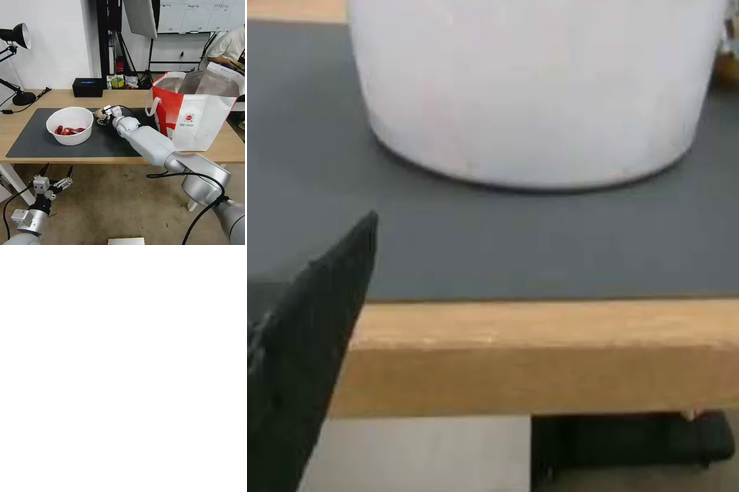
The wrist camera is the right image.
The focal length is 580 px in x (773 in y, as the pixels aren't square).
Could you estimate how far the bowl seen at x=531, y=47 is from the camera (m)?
0.252 meters or so.
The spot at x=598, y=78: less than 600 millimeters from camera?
Yes.
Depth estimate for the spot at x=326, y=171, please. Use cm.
Maybe 30.7 centimeters.
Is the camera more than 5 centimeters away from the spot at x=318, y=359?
Yes.
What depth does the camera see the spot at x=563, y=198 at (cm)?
Roughly 28.2 centimeters.
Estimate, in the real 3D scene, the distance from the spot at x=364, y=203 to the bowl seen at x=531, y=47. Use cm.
Somewhere around 9.6 centimeters.
